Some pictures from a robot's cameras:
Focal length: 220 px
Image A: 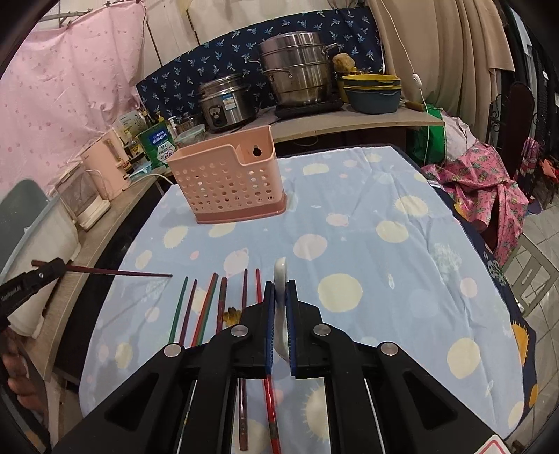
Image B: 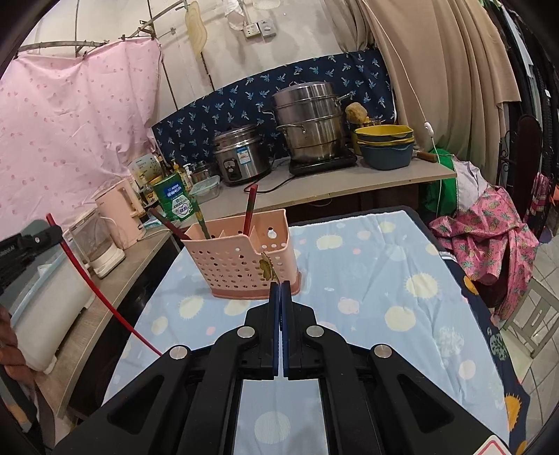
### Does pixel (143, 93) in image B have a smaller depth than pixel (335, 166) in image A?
no

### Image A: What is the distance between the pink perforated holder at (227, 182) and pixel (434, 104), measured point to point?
approx. 1.293 meters

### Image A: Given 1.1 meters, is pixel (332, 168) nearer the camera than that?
yes

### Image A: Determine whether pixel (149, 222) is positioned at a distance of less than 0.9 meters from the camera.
yes

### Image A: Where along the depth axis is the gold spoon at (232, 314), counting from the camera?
approx. 0.248 meters

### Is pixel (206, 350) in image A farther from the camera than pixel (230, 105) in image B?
no

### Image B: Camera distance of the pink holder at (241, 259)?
approx. 0.350 meters

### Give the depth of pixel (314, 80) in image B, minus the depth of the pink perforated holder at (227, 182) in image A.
0.583 meters

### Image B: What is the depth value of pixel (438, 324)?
approx. 0.237 meters

